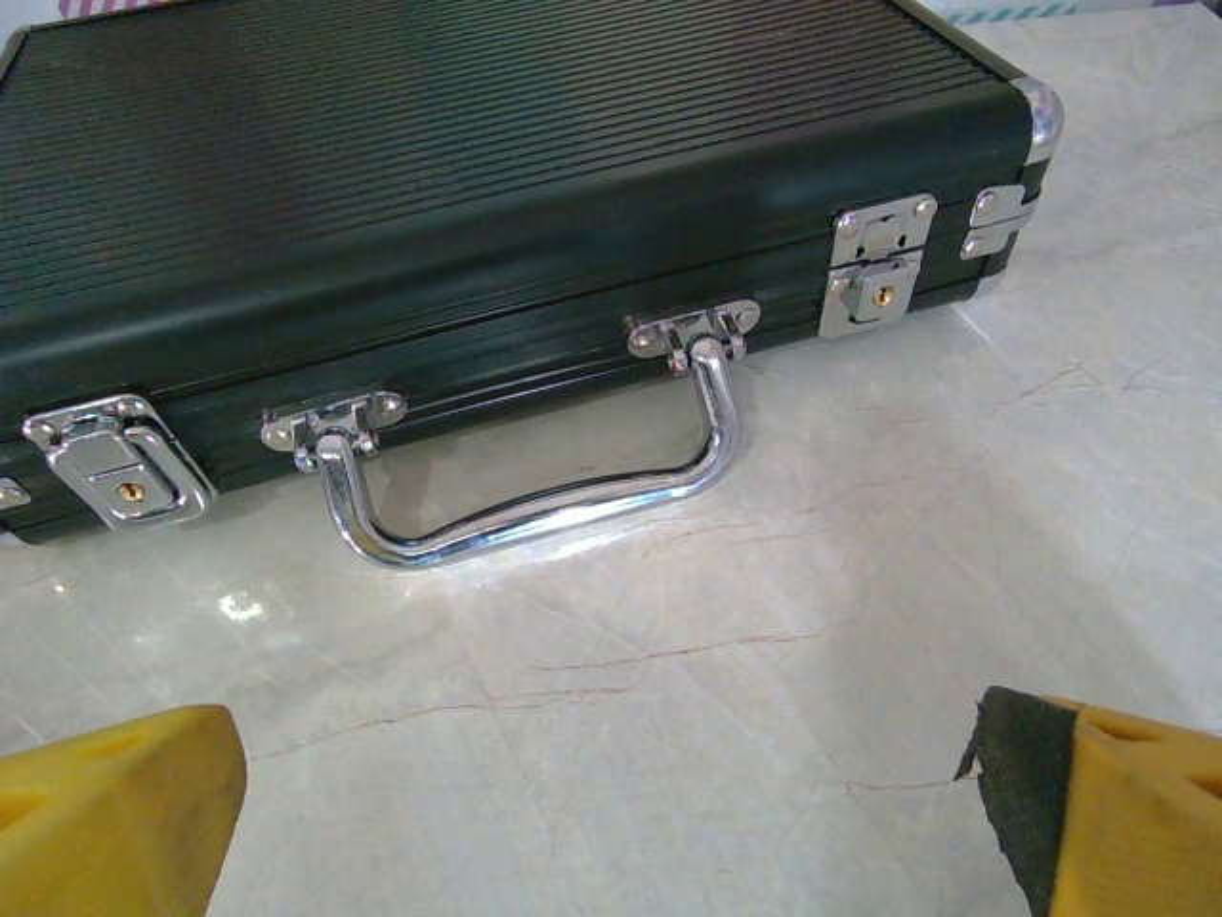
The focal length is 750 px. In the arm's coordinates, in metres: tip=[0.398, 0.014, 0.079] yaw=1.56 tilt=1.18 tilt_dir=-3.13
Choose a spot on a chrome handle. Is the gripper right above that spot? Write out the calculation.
Chrome handle: pixel (535, 507)
Where the gripper would land: (639, 874)
Offset right in the picture ≈ -0.023 m
Offset up in the picture ≈ 0.082 m
Picture right, in the arm's axes = (cos(yaw), sin(yaw)) = (cos(1.56), sin(1.56)) = (0.011, 1.000)
Picture up, in the arm's axes = (-sin(yaw), cos(yaw)) = (-1.000, 0.011)
Move = offset right · picture right + offset up · picture up = -0.023 · (0.011, 1.000) + 0.082 · (-1.000, 0.011) = (-0.082, -0.022) m
Target = tip + move = (0.398, 0.014) + (-0.082, -0.022) = (0.316, -0.008) m
Distance to move = √((-0.082)² + (-0.022)²) = 0.085 m
Lined up (within 0.02 m)? 0.085 ≥ 0.02, so no
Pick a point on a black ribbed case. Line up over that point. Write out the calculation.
Black ribbed case: pixel (478, 191)
Where the gripper would land: (639, 874)
Offset right in the picture ≈ -0.031 m
Offset up in the picture ≈ 0.134 m
Picture right, in the arm's axes = (cos(yaw), sin(yaw)) = (cos(1.56), sin(1.56)) = (0.011, 1.000)
Picture up, in the arm's axes = (-sin(yaw), cos(yaw)) = (-1.000, 0.011)
Move = offset right · picture right + offset up · picture up = -0.031 · (0.011, 1.000) + 0.134 · (-1.000, 0.011) = (-0.134, -0.030) m
Target = tip + move = (0.398, 0.014) + (-0.134, -0.030) = (0.264, -0.016) m
Distance to move = √((-0.134)² + (-0.030)²) = 0.137 m
Already lined up (within 0.02 m)? 0.137 ≥ 0.02, so no
